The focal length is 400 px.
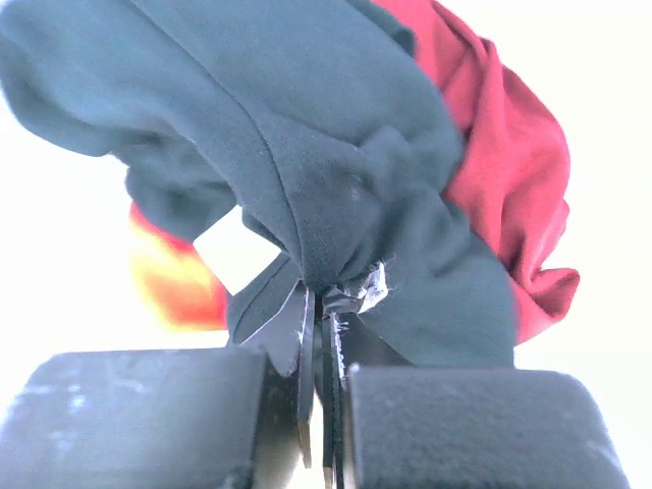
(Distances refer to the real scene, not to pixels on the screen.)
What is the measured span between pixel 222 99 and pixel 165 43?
0.04 metres

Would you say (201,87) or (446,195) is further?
(446,195)

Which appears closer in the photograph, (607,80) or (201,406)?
(201,406)

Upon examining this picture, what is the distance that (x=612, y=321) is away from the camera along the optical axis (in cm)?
27.8

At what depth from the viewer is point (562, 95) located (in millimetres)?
200

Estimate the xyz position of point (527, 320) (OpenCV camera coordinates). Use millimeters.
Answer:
(108, 41, 215)

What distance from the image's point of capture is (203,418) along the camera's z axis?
0.04m

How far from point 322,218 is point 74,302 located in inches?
13.04

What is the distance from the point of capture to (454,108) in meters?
0.20

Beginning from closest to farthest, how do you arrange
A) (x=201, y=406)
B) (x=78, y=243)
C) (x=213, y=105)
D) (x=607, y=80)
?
(x=201, y=406)
(x=213, y=105)
(x=607, y=80)
(x=78, y=243)

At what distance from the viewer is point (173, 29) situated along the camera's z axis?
16.2 cm

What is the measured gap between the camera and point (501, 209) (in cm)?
20.4

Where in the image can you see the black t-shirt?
(305, 132)

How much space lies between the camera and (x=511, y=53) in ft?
0.68

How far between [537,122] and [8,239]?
468mm

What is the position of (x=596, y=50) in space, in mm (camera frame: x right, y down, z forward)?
(136, -98, 199)

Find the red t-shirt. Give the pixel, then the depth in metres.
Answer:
[510, 173], 0.200 metres

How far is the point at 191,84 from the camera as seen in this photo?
16.5cm

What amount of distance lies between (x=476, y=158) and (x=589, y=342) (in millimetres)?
181
